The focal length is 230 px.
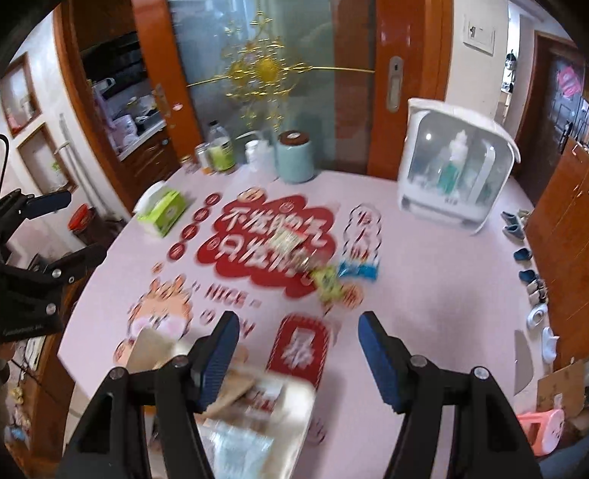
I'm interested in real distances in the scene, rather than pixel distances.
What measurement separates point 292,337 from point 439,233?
1.434 feet

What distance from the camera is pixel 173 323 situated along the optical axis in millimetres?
416

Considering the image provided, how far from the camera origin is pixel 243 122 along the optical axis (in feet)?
2.32

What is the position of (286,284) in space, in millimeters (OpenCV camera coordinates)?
(-17, 90, 460)

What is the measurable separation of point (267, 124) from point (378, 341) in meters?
0.74

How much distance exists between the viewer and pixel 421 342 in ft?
1.14

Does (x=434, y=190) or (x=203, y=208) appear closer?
(x=434, y=190)

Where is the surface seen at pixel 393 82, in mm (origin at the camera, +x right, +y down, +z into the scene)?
(249, -410, 455)

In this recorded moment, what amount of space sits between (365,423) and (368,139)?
0.70 metres

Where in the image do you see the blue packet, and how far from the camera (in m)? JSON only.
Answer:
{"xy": [358, 268], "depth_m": 0.463}

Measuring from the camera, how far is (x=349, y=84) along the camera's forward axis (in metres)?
0.52

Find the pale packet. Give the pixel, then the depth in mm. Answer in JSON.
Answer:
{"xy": [288, 241], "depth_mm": 516}

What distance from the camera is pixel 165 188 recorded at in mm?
598

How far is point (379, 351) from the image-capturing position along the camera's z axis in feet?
0.27

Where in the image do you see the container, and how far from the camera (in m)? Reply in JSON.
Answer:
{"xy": [259, 417], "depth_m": 0.273}

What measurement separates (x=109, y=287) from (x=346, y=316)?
0.63 meters

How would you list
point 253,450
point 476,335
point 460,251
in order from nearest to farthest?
point 253,450
point 476,335
point 460,251

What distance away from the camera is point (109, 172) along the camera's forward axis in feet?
3.40

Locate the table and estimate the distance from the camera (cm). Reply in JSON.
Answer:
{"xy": [449, 296], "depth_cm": 39.8}

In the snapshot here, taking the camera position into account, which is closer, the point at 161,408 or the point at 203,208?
the point at 161,408

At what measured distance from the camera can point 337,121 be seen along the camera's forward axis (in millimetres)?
624
